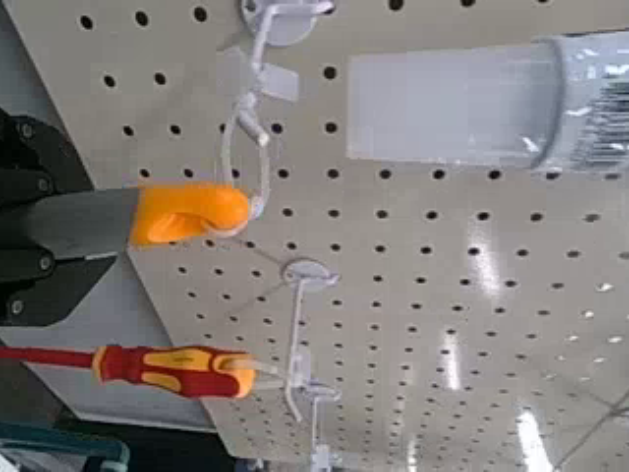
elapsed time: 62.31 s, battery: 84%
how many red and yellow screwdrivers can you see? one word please one
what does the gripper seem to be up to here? it seems to be hanging a tool on a hook or taking it off.
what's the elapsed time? 62.31 s
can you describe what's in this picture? a pale pegboard full of small holes has white hooks sticking out of it. a tool with an orange end and a red and yellow screwdriver hang from hooks, and there's a clear plastic item at the upper right. black gripper fingers come in from the left, around the grey part of the orange-ended tool.
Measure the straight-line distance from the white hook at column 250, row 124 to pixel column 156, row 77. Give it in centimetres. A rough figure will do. 13 cm
